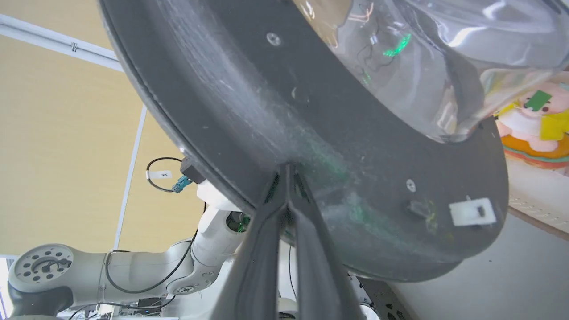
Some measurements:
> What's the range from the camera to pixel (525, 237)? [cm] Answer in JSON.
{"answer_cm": 41.3}
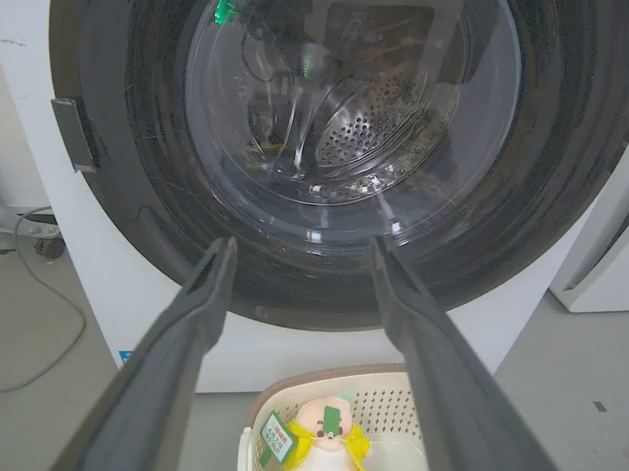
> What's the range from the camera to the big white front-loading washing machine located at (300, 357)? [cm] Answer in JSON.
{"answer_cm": 50.7}
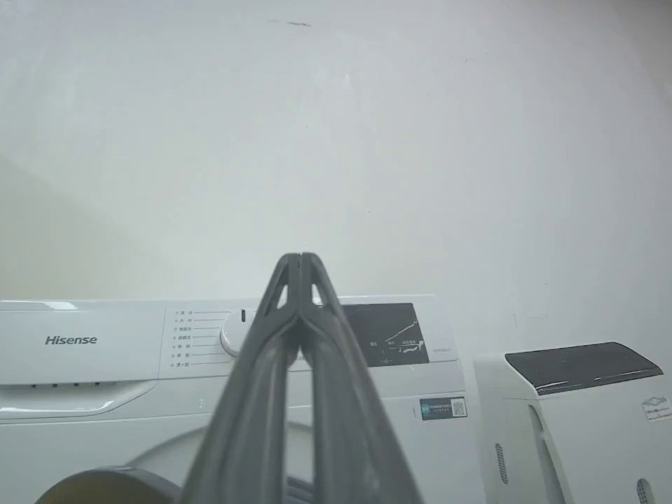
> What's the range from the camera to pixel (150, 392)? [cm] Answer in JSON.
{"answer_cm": 38.1}
